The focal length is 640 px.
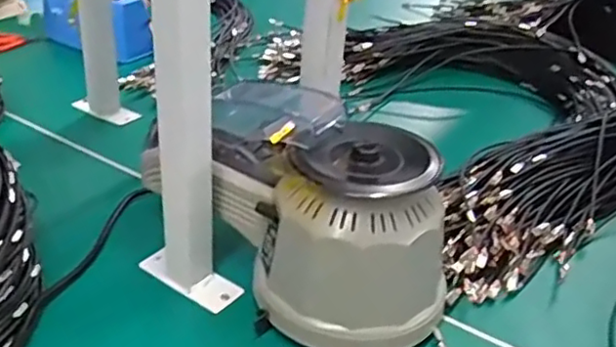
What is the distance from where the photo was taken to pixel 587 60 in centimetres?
102.5

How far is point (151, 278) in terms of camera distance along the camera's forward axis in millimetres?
578

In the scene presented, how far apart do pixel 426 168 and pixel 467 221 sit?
14.4cm

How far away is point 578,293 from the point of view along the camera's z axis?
2.014ft

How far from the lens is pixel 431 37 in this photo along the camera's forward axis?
3.713ft

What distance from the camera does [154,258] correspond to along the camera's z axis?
23.54 inches

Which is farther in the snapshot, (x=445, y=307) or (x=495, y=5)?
(x=495, y=5)

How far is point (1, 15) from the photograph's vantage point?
4.048 feet

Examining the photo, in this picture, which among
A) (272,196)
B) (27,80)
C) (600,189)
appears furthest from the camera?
(27,80)

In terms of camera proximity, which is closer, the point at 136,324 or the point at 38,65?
the point at 136,324

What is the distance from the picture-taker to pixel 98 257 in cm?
58.2

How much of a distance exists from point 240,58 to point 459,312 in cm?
63.3

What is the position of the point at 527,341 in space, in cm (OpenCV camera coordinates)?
(18.3, 14.0, 54.6)

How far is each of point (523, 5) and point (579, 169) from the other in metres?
0.592

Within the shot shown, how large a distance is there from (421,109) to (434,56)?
13.4 centimetres

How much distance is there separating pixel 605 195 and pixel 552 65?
0.377m

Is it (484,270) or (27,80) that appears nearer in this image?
(484,270)

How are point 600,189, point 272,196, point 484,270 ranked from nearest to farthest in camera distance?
1. point 272,196
2. point 484,270
3. point 600,189

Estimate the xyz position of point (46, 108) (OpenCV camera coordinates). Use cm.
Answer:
(-36.8, -9.1, 88.8)

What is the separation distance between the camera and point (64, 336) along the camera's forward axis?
20.63 inches

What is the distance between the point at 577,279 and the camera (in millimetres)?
629

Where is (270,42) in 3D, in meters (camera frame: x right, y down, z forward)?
(-0.065, -0.226, 1.120)

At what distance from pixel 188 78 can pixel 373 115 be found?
20.39 inches
